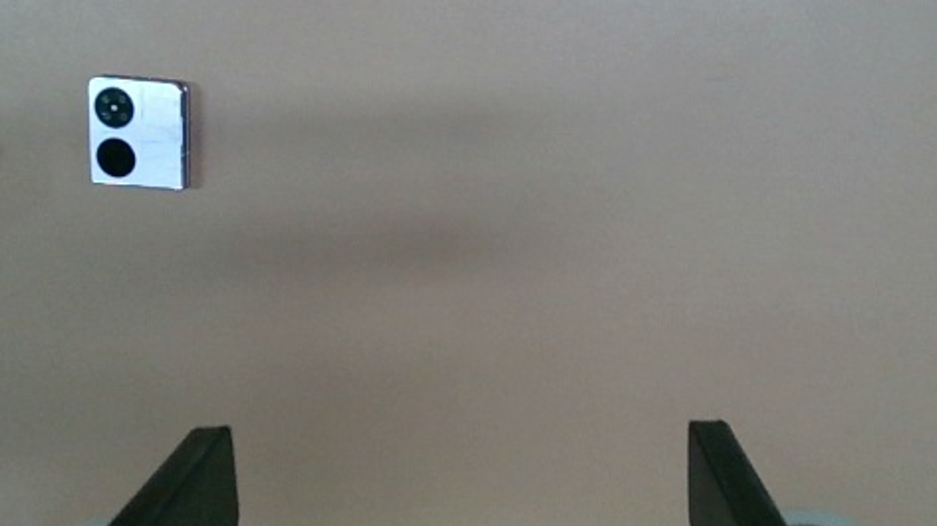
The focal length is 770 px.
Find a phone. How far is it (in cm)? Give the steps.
Pixel: (139, 114)
Opposite edges: (139, 78), (139, 185)
Size in the image = 185 − 78 = 107 px
Actual size ≈ 8.4 cm
Depth = focal length × actual size / size in the image = 770 × 8.4 / 107 = 60.4 cm
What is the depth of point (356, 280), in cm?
62.4
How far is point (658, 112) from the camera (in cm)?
58.3
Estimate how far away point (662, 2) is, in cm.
56.7
